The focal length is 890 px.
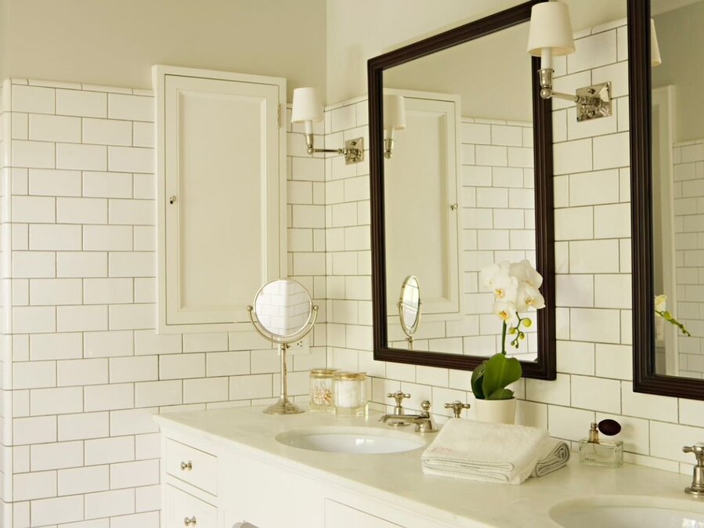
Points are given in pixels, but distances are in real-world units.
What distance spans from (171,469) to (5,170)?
112 cm

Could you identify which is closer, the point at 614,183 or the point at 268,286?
the point at 614,183

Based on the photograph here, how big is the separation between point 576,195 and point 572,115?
0.21 metres

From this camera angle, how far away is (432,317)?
9.19 ft

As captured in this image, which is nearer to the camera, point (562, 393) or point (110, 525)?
point (562, 393)

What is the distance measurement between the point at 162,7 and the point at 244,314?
3.68 feet

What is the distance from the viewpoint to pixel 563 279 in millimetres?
2353

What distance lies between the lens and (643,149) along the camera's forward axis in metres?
2.08

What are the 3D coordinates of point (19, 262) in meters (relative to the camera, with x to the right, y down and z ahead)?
(-1.07, -0.01, 2.85)

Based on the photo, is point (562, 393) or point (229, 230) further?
point (229, 230)

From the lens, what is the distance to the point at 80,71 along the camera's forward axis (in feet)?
9.73

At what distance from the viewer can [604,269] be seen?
223 cm

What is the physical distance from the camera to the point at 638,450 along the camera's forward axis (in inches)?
84.6

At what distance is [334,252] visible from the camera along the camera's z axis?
336 centimetres

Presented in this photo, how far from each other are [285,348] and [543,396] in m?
1.02

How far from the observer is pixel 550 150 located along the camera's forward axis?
238 centimetres

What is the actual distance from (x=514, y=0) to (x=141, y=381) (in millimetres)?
1729

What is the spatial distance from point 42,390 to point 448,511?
1.65 meters

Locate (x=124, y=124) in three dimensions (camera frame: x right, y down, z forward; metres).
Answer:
(-0.78, -0.47, 3.02)

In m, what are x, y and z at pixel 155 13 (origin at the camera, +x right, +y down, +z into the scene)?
(-0.69, -0.88, 3.11)

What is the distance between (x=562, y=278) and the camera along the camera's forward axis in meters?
2.35
